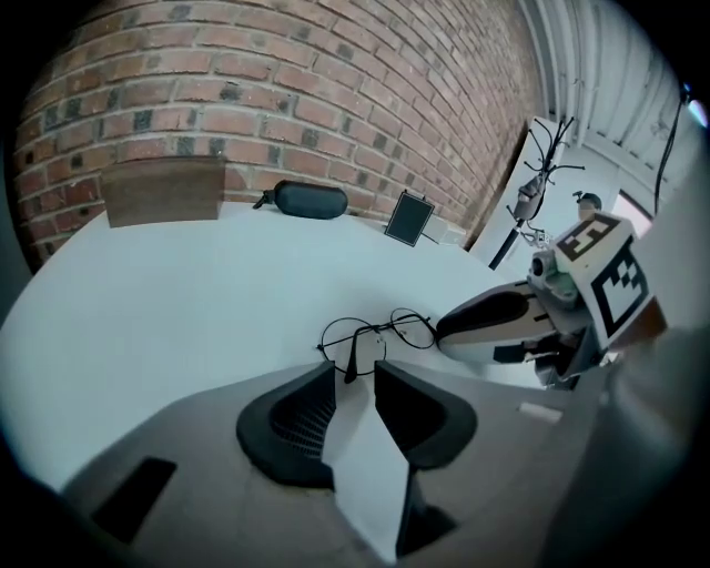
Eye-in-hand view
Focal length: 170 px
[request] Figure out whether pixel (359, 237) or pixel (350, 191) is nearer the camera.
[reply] Pixel (359, 237)
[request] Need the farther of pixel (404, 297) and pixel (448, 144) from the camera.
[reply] Pixel (448, 144)
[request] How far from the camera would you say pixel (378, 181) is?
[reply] 47.3 cm
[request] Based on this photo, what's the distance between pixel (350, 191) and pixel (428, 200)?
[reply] 39.9 cm
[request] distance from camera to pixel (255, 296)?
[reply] 14.1 cm
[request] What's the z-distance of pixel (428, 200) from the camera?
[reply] 64.9 cm
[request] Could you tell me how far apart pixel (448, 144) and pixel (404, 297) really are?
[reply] 69.1 cm
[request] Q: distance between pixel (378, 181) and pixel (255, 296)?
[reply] 49.2 cm
